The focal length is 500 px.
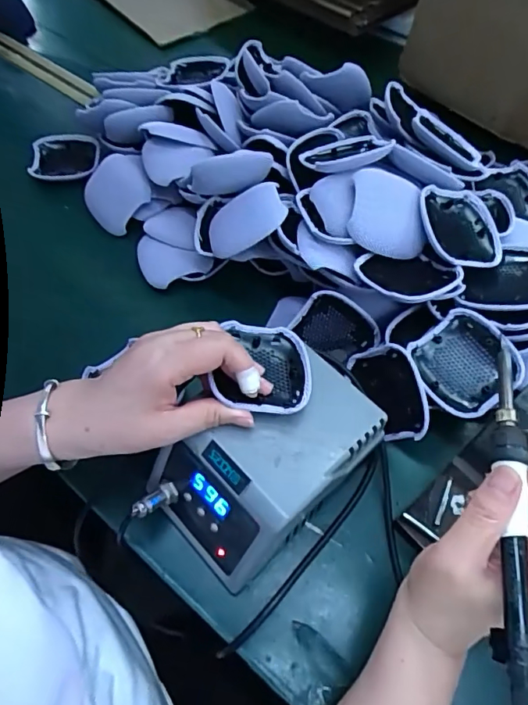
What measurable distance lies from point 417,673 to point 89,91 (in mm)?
754

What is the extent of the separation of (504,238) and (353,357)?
178mm

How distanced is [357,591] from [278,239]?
0.301 meters

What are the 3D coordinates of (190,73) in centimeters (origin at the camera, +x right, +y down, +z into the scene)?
(-8.9, -33.9, 60.3)

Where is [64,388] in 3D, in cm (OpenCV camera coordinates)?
(-14.3, 2.5, 35.6)

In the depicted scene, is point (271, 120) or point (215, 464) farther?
point (271, 120)

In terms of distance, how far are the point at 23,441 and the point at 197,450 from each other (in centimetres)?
12.2

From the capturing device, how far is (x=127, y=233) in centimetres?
55.2

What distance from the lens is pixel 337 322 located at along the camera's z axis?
46.5 centimetres

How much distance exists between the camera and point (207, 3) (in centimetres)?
83.6

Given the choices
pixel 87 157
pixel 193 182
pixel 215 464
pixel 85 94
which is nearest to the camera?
pixel 215 464

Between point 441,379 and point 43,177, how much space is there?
0.497 m

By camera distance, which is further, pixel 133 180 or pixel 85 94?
pixel 85 94

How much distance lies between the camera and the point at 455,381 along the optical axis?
1.372ft

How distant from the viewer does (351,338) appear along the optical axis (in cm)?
46.9

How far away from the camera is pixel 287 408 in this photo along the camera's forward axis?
1.161 ft

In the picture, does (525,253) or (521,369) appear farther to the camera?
(525,253)

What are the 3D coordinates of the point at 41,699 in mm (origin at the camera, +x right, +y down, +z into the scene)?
(-109, 170, 243)

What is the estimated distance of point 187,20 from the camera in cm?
79.6

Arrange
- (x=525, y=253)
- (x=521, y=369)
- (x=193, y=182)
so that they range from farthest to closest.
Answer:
(x=193, y=182)
(x=525, y=253)
(x=521, y=369)

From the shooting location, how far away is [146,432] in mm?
327

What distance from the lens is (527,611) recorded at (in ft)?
0.842

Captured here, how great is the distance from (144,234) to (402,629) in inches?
17.24
